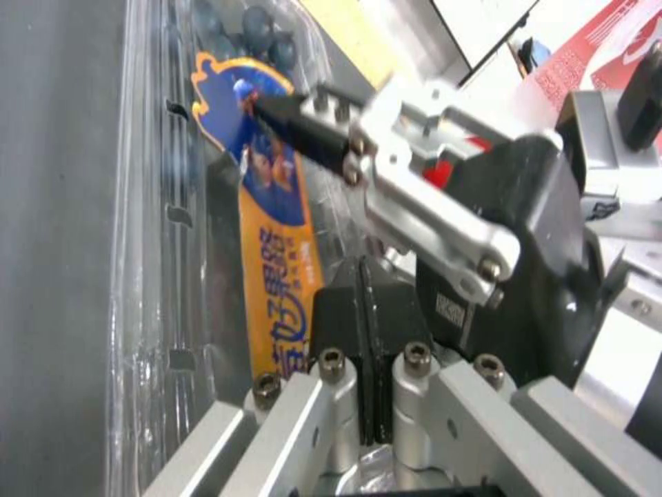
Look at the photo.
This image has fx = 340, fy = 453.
Q1. Is the point at [111, 85] less than 5 cm away from where the picture was taken? Answer yes or no.
A1. no

Q2. Is the point at [87, 121] less than 9 cm away from where the picture was taken? Answer yes or no.
A2. no

Q3. Is the point at [339, 317] less than 20 cm away from where the picture was taken? Answer yes or no.
A3. yes

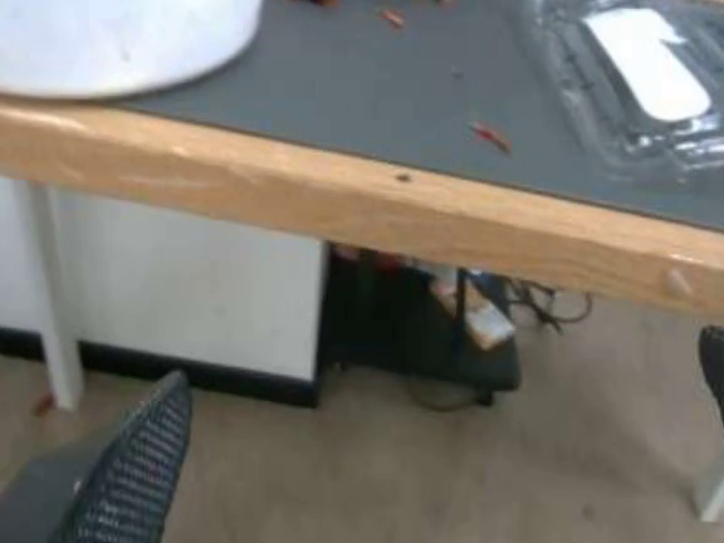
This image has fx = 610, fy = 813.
Q4. Is the point at [323, 268] less than 220 cm away from where the picture was taken? Answer yes or no.
A4. yes

Q5. Is the point at [21, 45] less than 20 cm away from where the picture was taken? Answer yes or no.
A5. no

Q6. Is the point at [283, 425] less than 200 cm away from where the picture was taken? Answer yes or no.
A6. yes

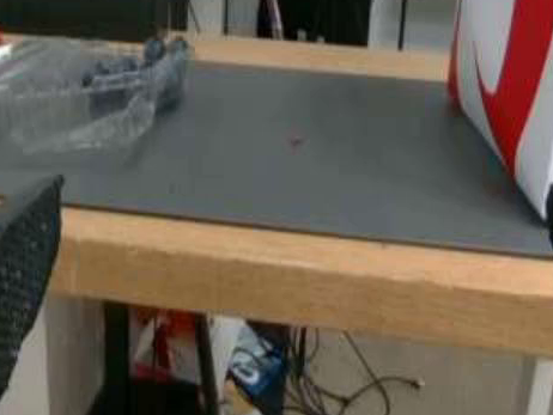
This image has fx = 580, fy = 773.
Q7. Is the point at [524, 227] less than 20 cm away from where the picture was taken? Answer yes or no.
A7. no

Q8. Is the point at [269, 109] less than 20 cm away from where the picture was taken? Answer yes or no.
A8. no

Q9. Is the point at [358, 383] less than 100 cm away from where the picture was taken? Answer yes or no.
A9. no

